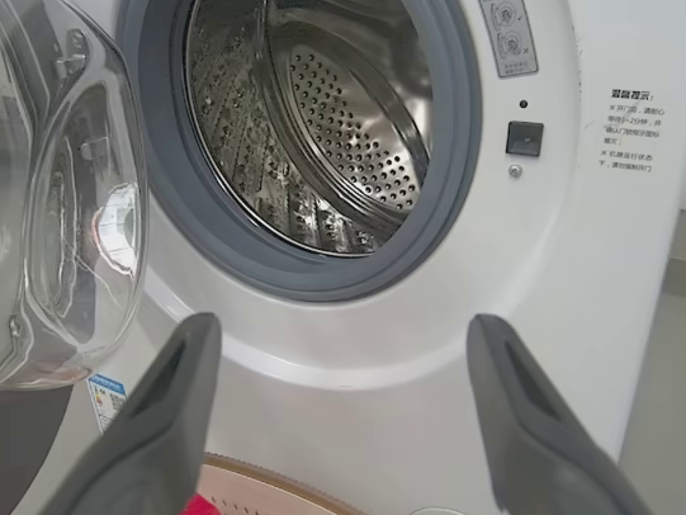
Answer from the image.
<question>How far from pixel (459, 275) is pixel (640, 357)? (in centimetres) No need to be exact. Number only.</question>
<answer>13</answer>
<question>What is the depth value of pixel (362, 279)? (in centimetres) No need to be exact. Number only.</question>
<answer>50</answer>
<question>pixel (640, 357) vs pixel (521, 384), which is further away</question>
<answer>pixel (640, 357)</answer>
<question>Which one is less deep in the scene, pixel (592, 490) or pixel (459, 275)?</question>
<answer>pixel (592, 490)</answer>
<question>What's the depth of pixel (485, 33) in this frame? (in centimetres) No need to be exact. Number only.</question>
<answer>39</answer>
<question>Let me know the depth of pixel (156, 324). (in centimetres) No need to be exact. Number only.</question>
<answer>62</answer>
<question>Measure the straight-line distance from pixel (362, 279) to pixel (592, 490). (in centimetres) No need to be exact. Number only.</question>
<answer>43</answer>
